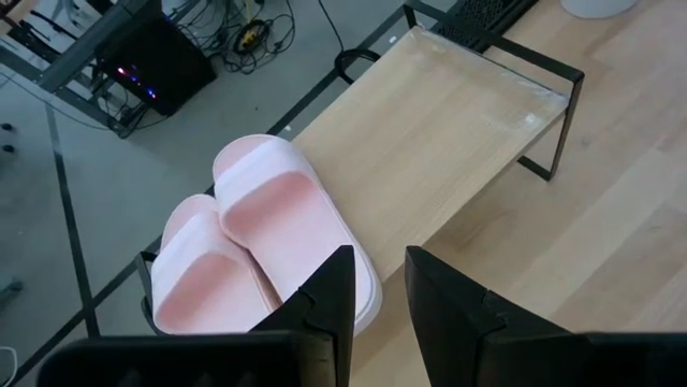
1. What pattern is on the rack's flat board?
The board has a light wood-grain pattern.
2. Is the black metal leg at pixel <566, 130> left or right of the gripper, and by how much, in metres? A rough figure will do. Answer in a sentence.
It's 0.20 metres right.
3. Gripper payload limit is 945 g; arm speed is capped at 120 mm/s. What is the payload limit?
The gripper payload limit is 945 g.
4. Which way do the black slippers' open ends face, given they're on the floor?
The slippers are pale pink, not black, and they rest on the rack rather than on the floor.
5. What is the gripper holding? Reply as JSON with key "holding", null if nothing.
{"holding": null}
